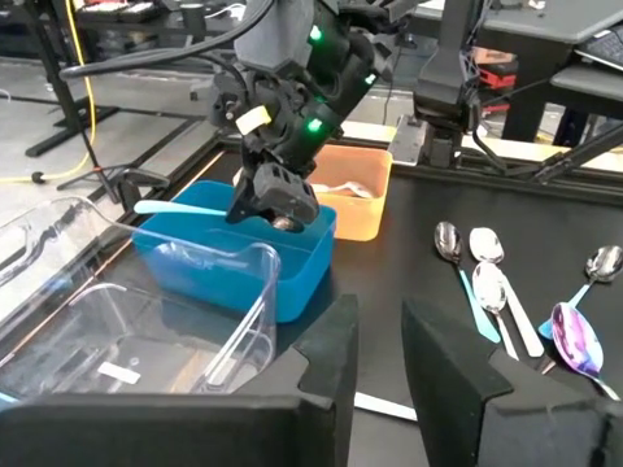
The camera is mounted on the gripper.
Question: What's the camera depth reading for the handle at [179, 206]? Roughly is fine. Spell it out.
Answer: Forty-eight centimetres.

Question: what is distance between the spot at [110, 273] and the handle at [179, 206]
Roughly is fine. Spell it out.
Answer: Eleven centimetres.

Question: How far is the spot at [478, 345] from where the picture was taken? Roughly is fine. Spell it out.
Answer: Seven centimetres.

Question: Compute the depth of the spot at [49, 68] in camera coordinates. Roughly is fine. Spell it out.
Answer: Two hundred sixty-two centimetres.

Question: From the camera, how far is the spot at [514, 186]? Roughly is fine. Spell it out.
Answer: Sixty centimetres.

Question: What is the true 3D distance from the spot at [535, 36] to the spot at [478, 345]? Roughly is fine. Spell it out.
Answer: Ninety-five centimetres.

